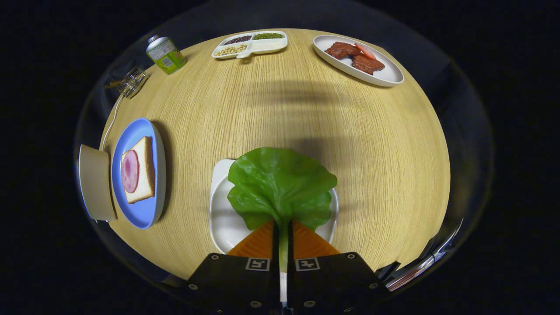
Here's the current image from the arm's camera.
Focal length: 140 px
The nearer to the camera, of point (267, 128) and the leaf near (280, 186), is the leaf near (280, 186).
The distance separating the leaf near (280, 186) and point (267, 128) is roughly 0.079 m.
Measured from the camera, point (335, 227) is 0.140 m away.
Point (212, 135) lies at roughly 0.163 m from the camera.
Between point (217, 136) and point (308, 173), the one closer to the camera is point (308, 173).
